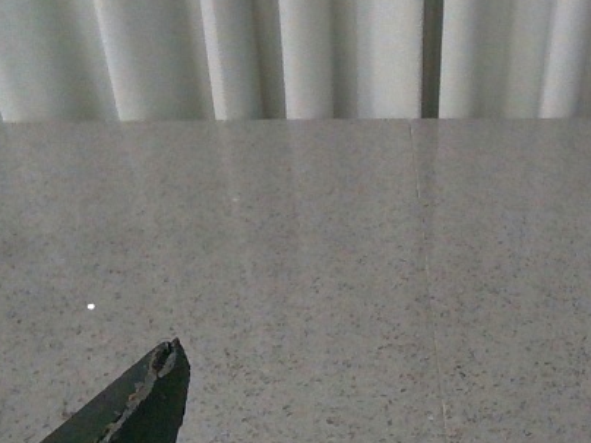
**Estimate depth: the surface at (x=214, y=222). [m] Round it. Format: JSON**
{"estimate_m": 0.48}

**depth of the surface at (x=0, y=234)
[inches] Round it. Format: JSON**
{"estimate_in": 19}

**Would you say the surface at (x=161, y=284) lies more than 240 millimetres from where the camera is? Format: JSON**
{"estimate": true}

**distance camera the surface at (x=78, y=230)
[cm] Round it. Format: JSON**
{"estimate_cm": 48}

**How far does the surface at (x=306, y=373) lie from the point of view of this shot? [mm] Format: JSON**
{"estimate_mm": 323}

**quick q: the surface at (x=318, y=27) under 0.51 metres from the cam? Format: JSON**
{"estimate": false}

